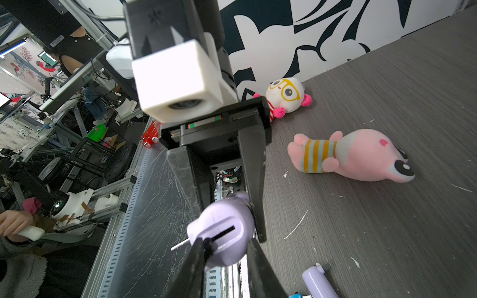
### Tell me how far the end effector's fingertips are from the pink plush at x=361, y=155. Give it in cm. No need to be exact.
32

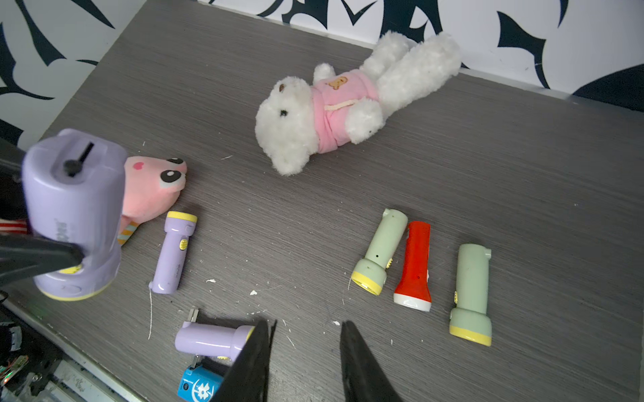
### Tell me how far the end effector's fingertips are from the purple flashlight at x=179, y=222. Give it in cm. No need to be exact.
34

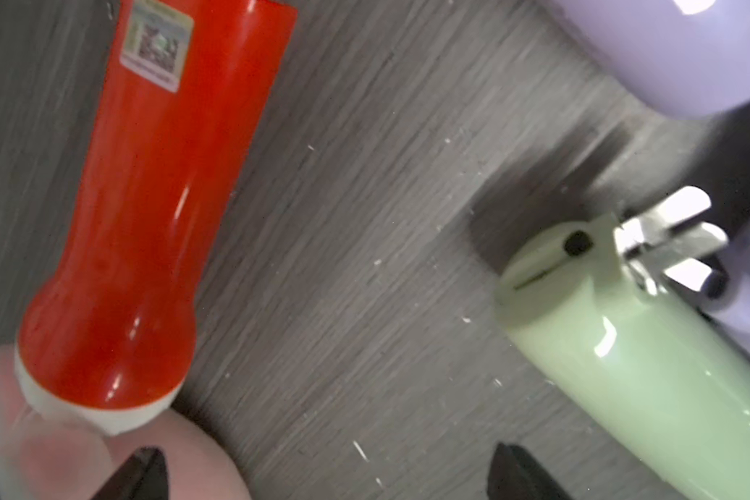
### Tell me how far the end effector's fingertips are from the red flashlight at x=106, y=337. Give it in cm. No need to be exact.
6

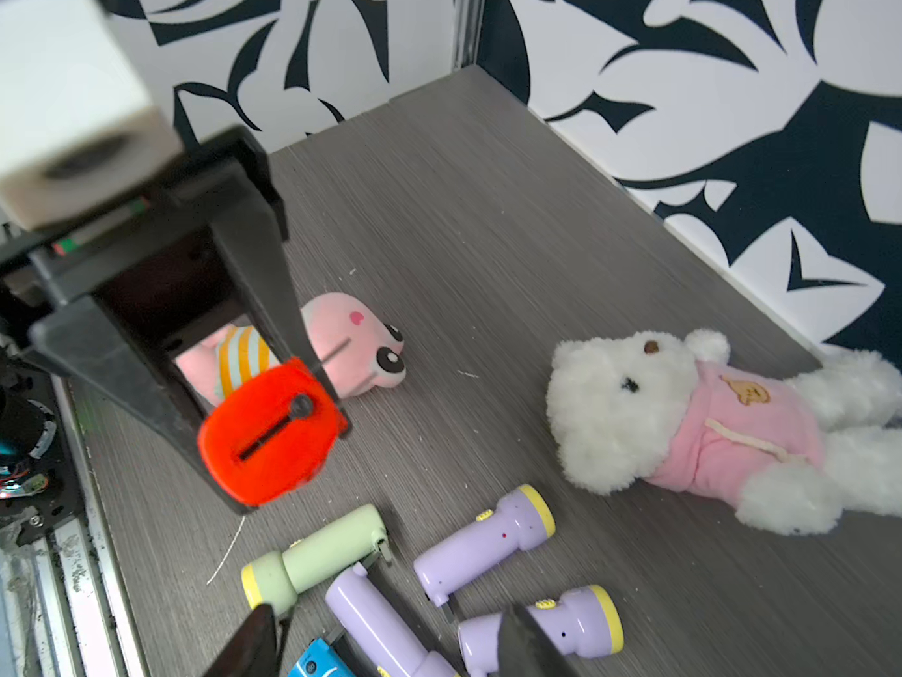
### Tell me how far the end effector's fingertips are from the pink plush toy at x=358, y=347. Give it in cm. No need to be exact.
31

